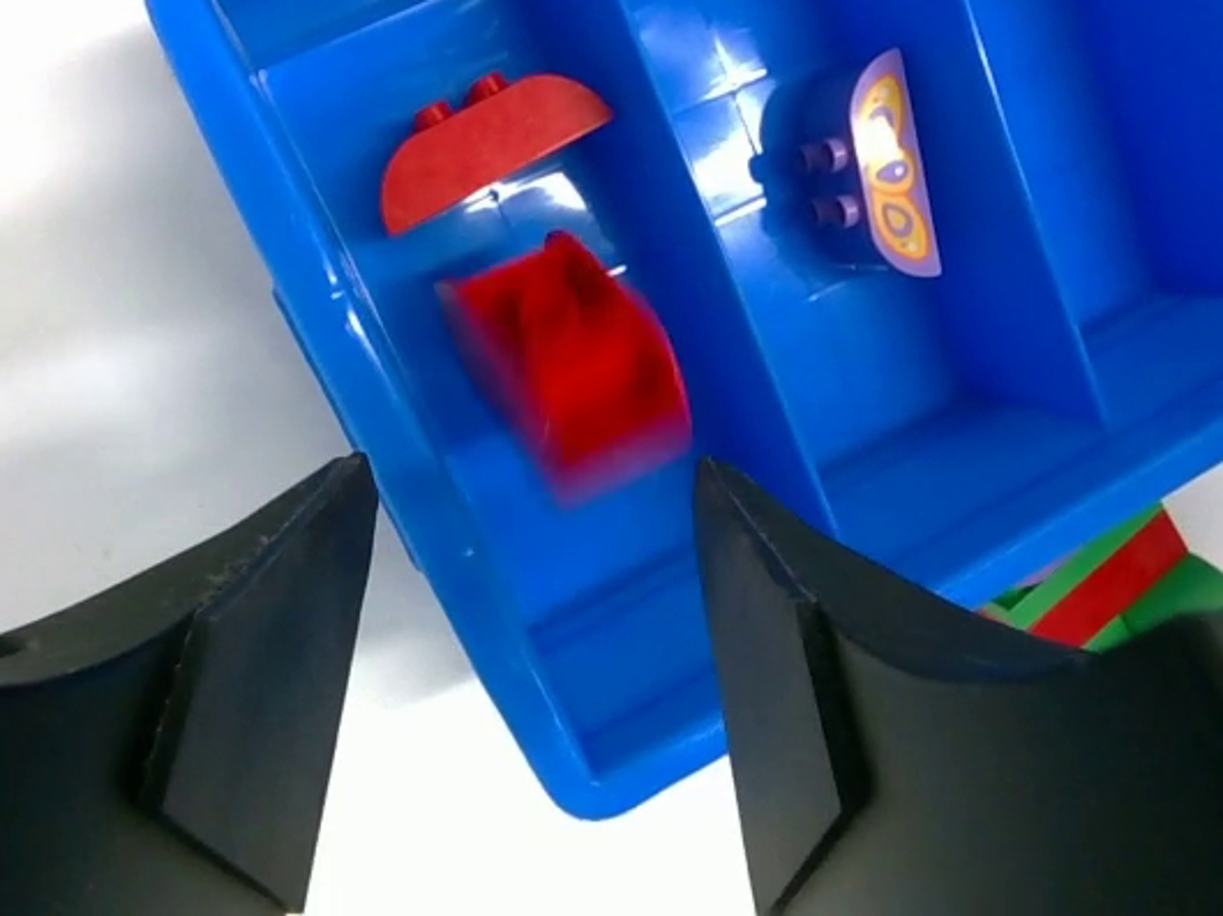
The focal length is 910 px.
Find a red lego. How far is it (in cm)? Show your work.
Position in the image: (508, 125)
Endpoints: (384, 187), (580, 83)
Span in pixels = sqrt((580 - 384)**2 + (187 - 83)**2) = 222 px
Real span ~ 5.4 cm
Distance = focal length * real span / span in pixels = 910 * 5.4 / 222 = 22.1 cm
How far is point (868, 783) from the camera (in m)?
0.064
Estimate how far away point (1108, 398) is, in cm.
25.3
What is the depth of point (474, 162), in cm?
22.0
